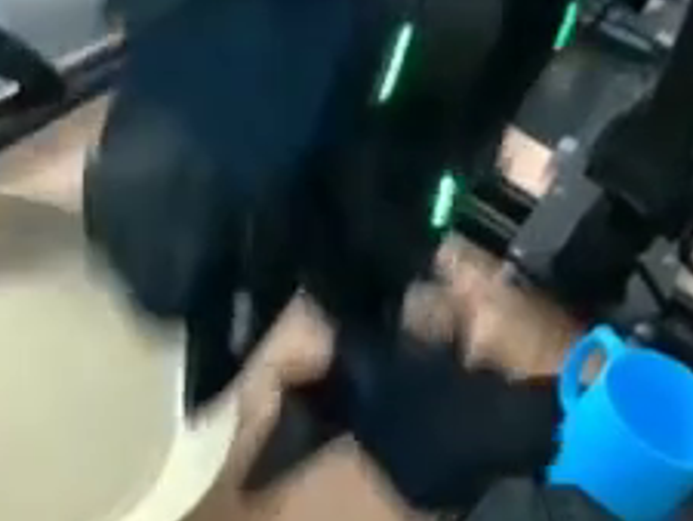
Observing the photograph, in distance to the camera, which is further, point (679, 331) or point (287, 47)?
point (679, 331)

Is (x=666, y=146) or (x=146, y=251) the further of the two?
(x=666, y=146)

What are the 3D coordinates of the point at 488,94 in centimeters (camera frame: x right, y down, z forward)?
(3.8, -4.3, 26.6)

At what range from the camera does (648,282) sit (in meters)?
0.751

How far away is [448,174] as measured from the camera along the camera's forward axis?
0.944 feet

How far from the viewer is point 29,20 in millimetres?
2308

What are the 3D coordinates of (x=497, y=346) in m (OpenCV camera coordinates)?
(0.107, 0.061, 0.696)

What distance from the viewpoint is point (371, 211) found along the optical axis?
0.924ft

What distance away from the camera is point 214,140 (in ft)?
0.788

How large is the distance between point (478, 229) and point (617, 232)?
0.109 metres

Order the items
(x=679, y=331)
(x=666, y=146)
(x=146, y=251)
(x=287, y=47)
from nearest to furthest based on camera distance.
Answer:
(x=287, y=47) < (x=146, y=251) < (x=666, y=146) < (x=679, y=331)

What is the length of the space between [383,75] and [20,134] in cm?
50.8

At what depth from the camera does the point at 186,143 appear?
24.5cm

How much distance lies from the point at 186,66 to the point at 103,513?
13.20 inches

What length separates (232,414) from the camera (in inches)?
21.55

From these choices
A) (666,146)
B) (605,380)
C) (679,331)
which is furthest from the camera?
(679,331)

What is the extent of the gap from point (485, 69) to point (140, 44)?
8.4 centimetres

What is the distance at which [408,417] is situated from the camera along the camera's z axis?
0.276 meters

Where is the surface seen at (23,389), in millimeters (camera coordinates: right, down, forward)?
(-168, 69, 542)

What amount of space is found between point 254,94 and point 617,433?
0.383m

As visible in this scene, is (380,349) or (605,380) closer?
(380,349)

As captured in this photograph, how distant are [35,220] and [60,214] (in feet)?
0.045

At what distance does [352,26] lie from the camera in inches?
8.02
